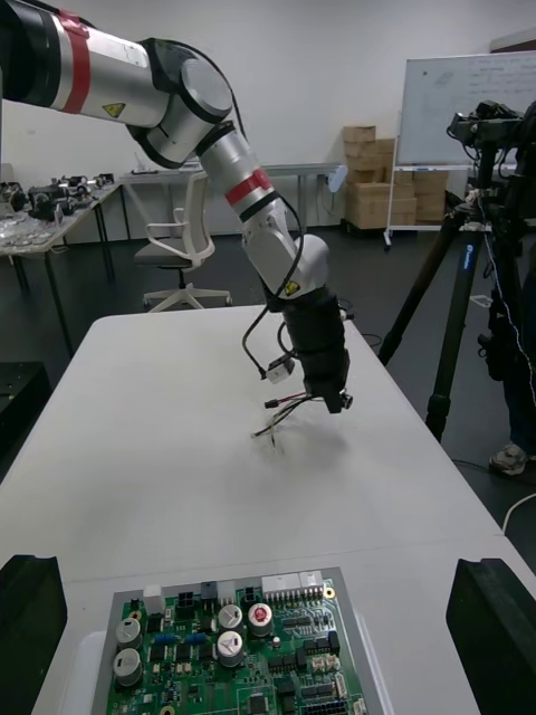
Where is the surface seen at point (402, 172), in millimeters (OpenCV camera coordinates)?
(1422, -1882, 4411)

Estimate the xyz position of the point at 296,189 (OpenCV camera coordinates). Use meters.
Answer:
(0.389, -1.902, 4.917)

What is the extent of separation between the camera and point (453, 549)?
559mm

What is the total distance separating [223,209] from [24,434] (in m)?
3.568

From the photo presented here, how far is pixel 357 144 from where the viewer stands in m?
4.508

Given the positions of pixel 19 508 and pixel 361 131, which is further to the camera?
pixel 361 131

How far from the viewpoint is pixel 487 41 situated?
4.374 metres

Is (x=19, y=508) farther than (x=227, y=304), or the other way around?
(x=227, y=304)

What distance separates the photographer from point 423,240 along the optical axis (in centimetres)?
464.5

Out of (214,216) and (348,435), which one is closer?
(348,435)

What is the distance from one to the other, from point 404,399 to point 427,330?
7.042 ft

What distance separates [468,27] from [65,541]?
5617 mm

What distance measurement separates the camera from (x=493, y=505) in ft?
4.992

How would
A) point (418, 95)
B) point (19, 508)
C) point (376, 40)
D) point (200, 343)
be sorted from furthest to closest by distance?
point (376, 40), point (418, 95), point (200, 343), point (19, 508)

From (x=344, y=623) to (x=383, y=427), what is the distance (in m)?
0.493

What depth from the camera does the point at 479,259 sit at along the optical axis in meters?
1.115

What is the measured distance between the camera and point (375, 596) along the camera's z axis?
0.507 meters

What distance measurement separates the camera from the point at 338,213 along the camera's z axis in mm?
5071

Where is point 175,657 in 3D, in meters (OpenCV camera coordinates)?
(-0.062, 0.216, 0.314)

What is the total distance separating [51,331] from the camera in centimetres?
290.5

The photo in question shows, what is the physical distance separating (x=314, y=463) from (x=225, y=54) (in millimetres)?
4740

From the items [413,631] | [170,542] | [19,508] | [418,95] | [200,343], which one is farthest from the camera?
[418,95]

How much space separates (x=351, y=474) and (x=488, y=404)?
165.9cm
